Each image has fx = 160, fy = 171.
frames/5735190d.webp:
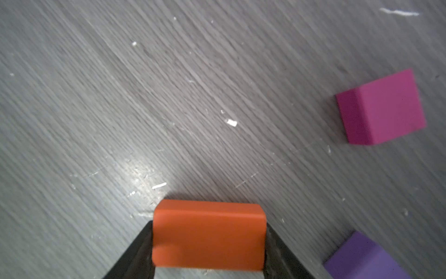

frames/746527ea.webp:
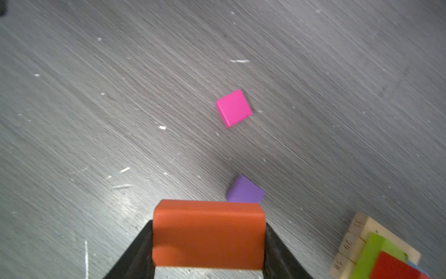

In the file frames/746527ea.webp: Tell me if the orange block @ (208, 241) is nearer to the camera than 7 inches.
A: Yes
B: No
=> A
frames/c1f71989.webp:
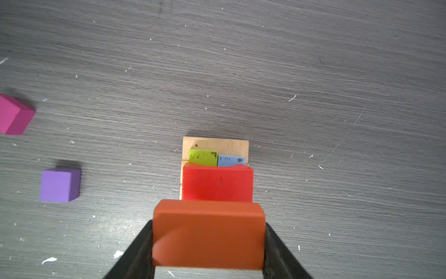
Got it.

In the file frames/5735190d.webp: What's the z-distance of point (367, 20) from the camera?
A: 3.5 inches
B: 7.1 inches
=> A
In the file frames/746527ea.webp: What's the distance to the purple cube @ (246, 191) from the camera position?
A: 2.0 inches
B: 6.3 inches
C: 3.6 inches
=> B
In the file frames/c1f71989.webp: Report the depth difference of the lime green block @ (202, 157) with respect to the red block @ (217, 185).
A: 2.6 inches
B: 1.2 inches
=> B
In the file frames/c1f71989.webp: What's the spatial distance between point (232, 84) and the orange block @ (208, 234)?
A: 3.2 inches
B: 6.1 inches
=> B
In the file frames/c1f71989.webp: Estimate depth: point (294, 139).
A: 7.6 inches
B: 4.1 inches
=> A
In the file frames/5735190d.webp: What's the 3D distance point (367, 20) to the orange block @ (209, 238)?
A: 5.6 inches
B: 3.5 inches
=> A
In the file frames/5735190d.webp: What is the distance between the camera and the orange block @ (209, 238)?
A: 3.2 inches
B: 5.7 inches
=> A
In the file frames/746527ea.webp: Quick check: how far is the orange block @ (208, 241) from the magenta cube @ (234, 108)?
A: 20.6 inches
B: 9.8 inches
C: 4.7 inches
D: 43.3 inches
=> C
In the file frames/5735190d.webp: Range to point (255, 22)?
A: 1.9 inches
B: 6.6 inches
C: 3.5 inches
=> C
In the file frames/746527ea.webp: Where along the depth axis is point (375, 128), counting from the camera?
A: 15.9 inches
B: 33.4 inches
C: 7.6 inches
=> C
